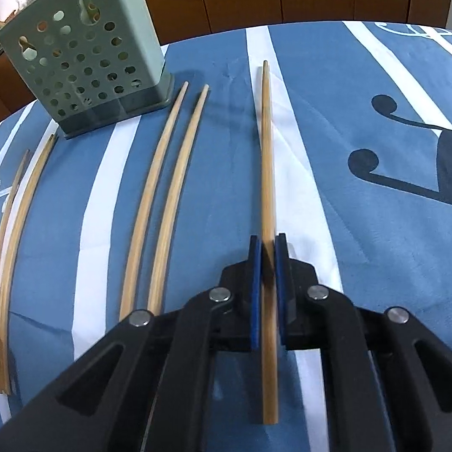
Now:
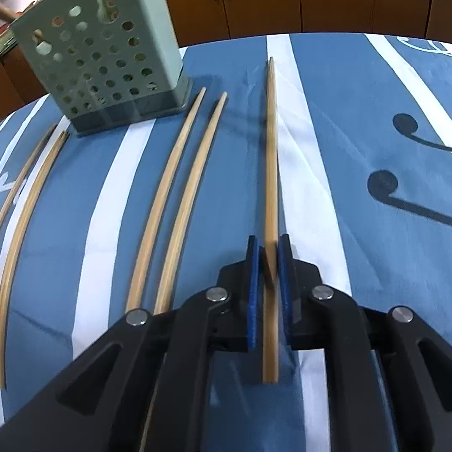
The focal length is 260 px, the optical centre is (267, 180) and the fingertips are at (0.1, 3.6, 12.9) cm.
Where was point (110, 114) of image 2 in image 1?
[97, 114]
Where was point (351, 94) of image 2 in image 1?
[330, 79]
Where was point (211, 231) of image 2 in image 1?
[199, 219]
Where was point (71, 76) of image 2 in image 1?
[57, 79]
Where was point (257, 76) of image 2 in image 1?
[237, 68]
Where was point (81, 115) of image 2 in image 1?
[68, 116]
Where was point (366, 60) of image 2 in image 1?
[344, 46]
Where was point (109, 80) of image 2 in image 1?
[94, 80]
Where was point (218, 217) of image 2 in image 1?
[205, 206]
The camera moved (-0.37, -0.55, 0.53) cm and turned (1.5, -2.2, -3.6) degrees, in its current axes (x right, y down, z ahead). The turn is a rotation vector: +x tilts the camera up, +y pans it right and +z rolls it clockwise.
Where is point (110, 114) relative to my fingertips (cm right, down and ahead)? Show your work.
Same point in image 1: (97, 114)
Lens distortion: too large to triangulate
Depth by eye ≈ 19.7 cm
Right of the camera ≈ -14.1 cm
Down from the camera ≈ -5.9 cm
Offset = (right, down, depth) − fingertips = (-14.1, -5.9, 19.7) − (0.1, 3.6, 12.9) = (-14.2, -9.5, 6.8) cm
Between the fingers? no
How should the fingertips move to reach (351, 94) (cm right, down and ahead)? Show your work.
Same point in image 1: (330, 79)
Lens distortion: too large to triangulate
Depth by eye ≈ 20.4 cm
Right of the camera ≈ 7.1 cm
Down from the camera ≈ -7.2 cm
Offset = (right, down, depth) − fingertips = (7.1, -7.2, 20.4) − (0.1, 3.6, 12.9) = (7.0, -10.8, 7.5) cm
Between the fingers? no
